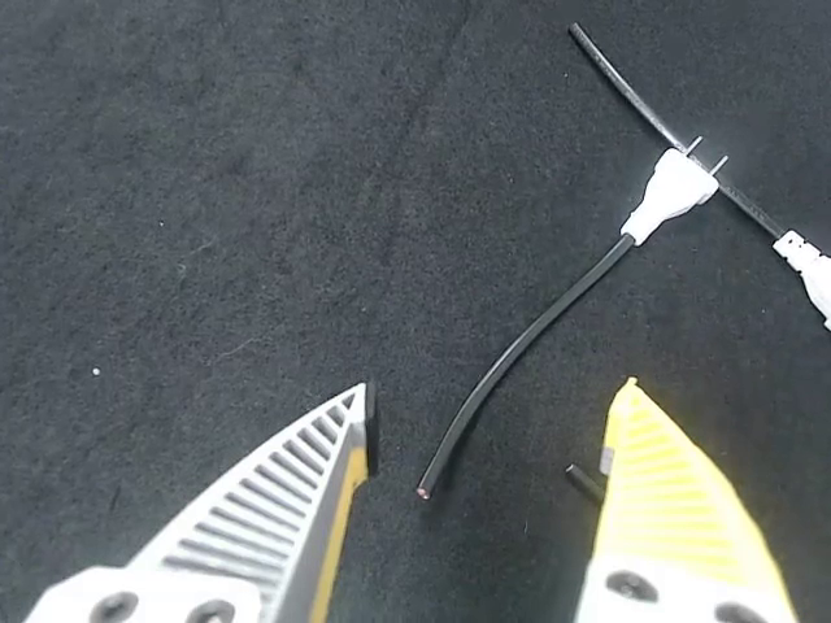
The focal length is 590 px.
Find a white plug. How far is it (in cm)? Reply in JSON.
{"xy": [669, 195], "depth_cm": 22.8}
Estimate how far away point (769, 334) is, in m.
0.219
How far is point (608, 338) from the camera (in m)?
0.212
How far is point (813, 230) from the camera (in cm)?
24.0
